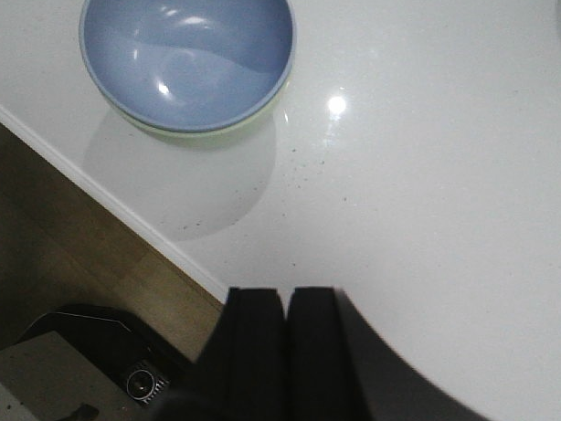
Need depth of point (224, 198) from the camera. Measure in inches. About 12.7 in from the camera.
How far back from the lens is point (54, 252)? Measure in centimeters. Somewhere near 106.6 cm.
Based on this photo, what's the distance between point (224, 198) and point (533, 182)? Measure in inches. About 9.0 in, straight-line.
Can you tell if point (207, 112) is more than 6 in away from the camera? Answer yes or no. yes
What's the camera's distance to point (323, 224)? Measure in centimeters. 32.0 cm from the camera.
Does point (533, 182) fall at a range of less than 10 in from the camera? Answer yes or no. no
